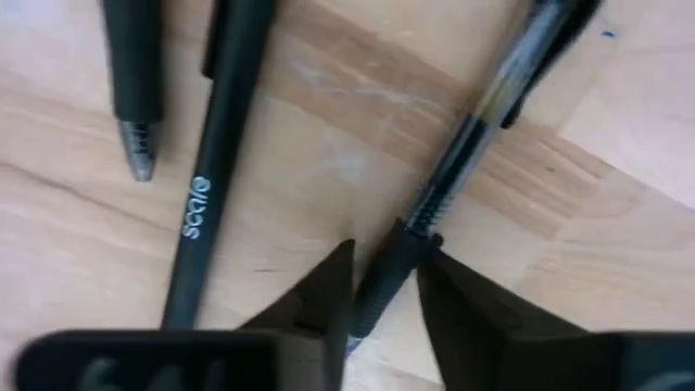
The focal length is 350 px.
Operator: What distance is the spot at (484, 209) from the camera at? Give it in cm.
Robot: 8.8 cm
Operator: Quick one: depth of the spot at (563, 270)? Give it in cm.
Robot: 10.0 cm
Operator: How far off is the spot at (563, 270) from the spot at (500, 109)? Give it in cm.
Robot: 5.5 cm
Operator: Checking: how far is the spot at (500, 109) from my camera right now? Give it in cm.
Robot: 7.6 cm
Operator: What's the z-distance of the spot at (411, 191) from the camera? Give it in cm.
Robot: 9.2 cm
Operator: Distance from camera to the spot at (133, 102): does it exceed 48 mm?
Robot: yes
